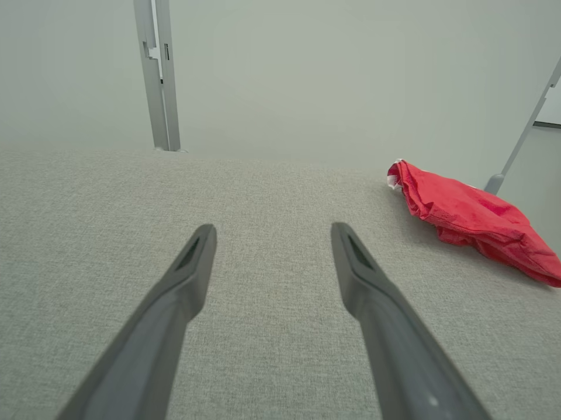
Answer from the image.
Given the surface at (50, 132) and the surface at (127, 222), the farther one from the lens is the surface at (50, 132).
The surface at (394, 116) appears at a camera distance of 78.9 centimetres.
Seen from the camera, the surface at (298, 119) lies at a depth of 77.6 centimetres.
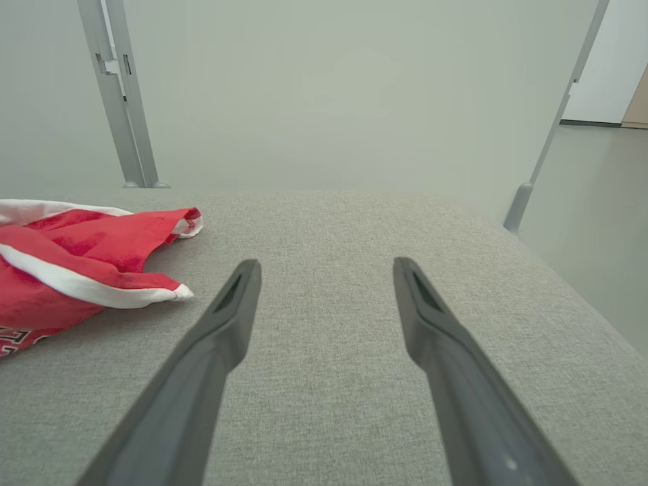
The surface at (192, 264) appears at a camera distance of 29.3 centimetres.
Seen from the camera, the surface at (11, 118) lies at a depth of 64.2 centimetres.
